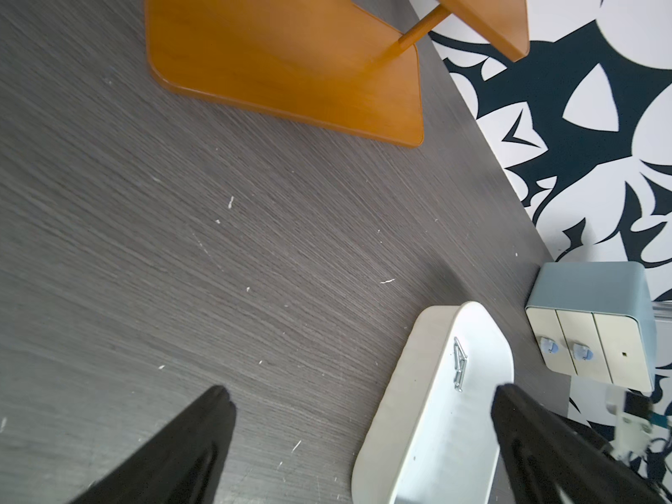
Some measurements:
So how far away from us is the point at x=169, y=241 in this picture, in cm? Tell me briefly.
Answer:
Measured from the camera, the point at x=169, y=241 is 20.7 cm away.
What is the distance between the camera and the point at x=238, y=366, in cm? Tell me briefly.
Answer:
The point at x=238, y=366 has a depth from the camera of 23.0 cm.
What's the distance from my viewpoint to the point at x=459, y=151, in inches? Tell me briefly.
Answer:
From the lens, the point at x=459, y=151 is about 17.0 in away.
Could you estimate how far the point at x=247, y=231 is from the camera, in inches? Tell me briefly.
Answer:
The depth of the point at x=247, y=231 is 9.4 in.
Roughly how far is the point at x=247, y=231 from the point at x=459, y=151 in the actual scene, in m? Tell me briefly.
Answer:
Taking depth into account, the point at x=247, y=231 and the point at x=459, y=151 are 0.359 m apart.
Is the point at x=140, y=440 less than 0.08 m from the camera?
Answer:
no
